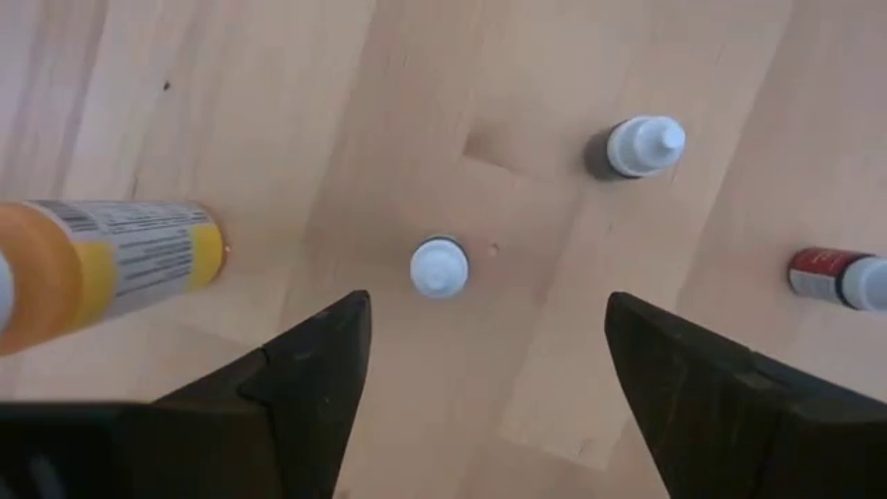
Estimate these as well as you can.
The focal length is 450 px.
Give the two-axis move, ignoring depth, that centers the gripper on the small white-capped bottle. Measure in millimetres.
Left by 12 millimeters, then up by 7 millimeters
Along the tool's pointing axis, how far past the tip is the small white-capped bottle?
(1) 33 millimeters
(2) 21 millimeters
2
